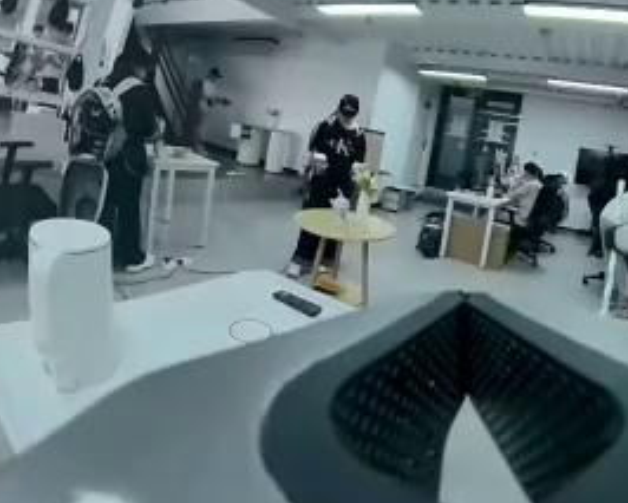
i need the depth for point (234, 270)
I need it in feet. Reply in plain English. -> Its depth is about 10.1ft.
Check: point (334, 237) nearer than 20ft to camera? -> Yes.
Is it more than 29ft from the camera to point (520, 166)? -> No.
What's the z-distance of point (411, 152) from the camera (feet)? Reply in plain English. -> The depth is 15.9ft.
Estimate how far from the lens point (579, 256) is. I need it in feet. Reply in plain English. -> Approximately 13.2ft.
Say the depth of point (357, 83). I need it in feet. Reply in plain English. -> Roughly 15.3ft.
